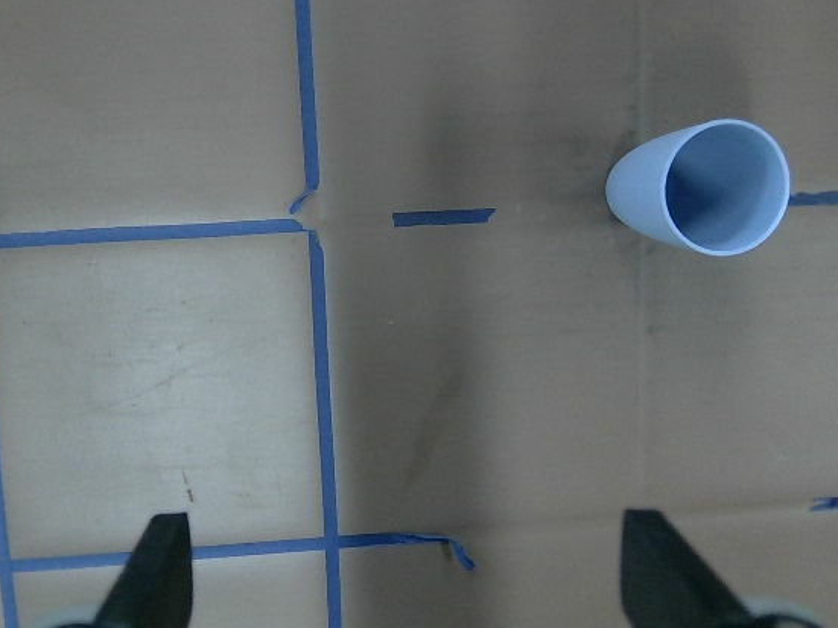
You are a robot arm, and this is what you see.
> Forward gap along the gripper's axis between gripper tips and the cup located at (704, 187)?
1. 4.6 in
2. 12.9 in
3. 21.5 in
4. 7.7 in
2
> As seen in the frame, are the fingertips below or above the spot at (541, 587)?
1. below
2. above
2
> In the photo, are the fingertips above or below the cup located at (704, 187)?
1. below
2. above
1
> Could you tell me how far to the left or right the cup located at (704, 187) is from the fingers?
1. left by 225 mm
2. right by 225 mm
2
